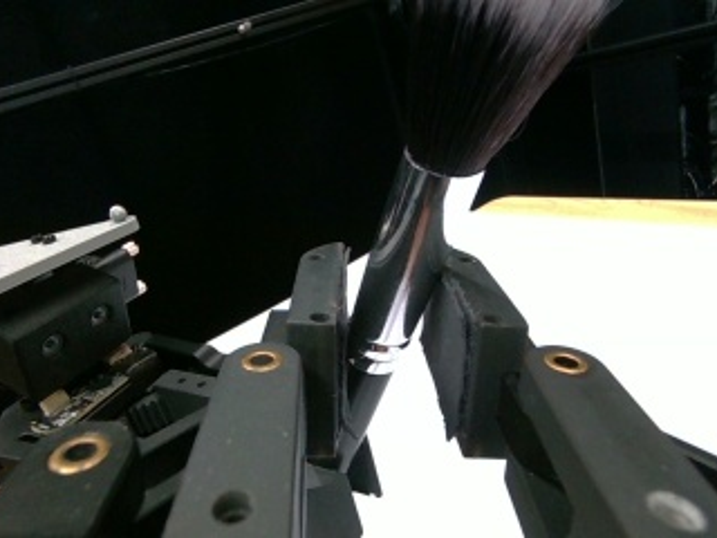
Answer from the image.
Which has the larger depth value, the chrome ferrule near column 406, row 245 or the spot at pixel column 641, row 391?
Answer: The spot at pixel column 641, row 391
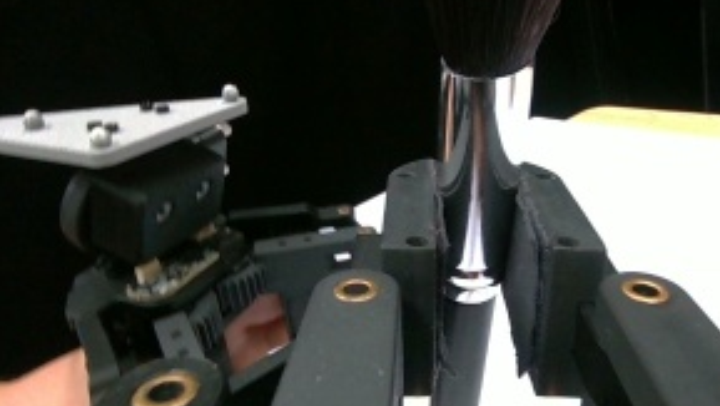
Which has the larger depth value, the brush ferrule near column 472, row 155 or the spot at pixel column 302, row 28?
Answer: The spot at pixel column 302, row 28
